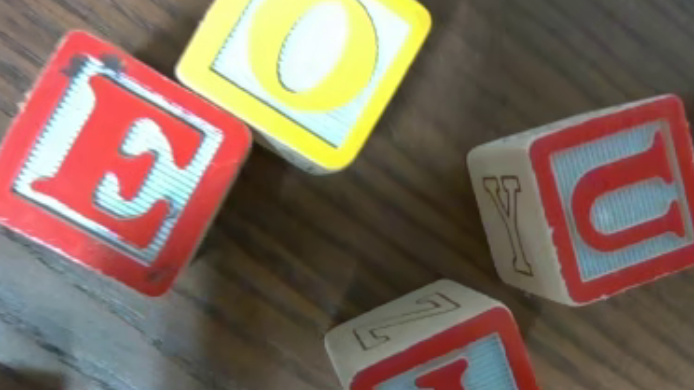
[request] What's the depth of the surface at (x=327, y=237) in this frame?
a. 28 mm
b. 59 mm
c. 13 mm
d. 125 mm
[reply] d. 125 mm
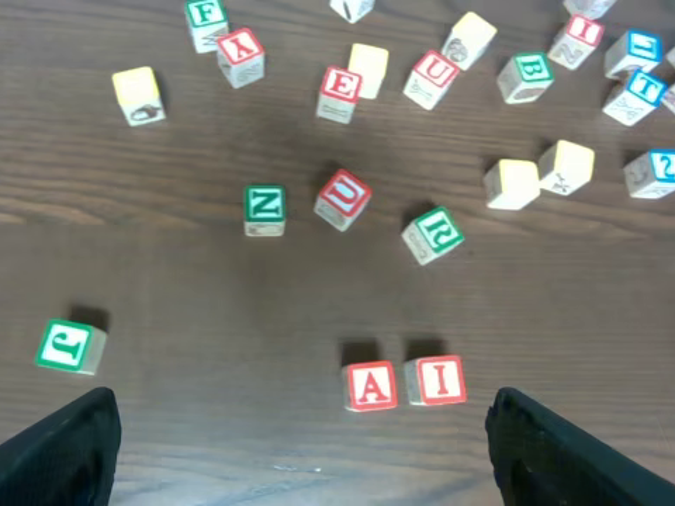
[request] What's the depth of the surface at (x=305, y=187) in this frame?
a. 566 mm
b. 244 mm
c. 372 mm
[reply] c. 372 mm
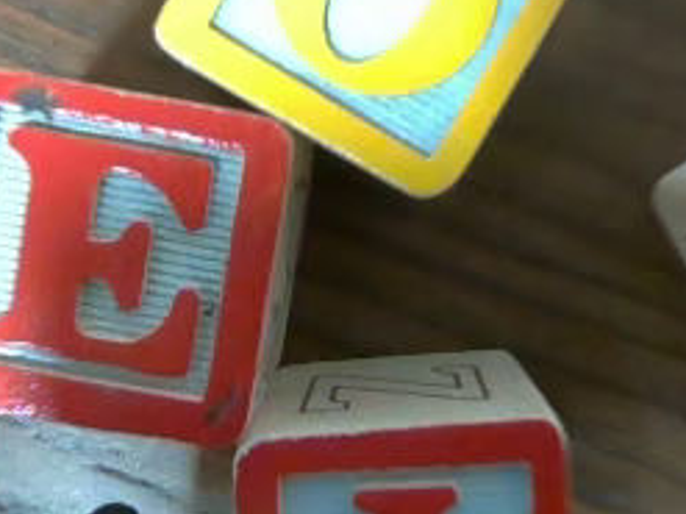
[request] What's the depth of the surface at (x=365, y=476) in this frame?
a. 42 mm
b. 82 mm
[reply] b. 82 mm
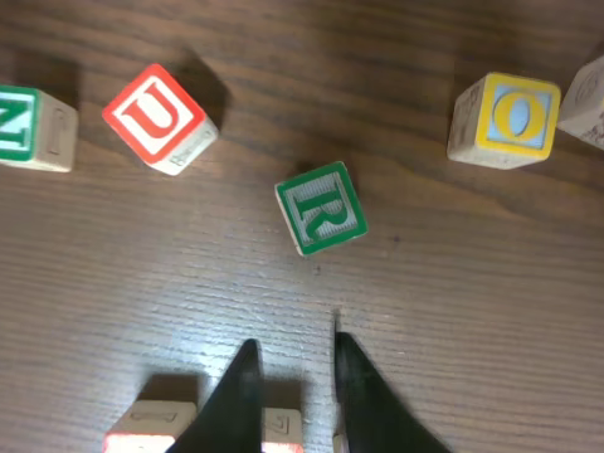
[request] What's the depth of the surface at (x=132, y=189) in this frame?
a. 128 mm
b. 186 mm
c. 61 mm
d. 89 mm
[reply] b. 186 mm
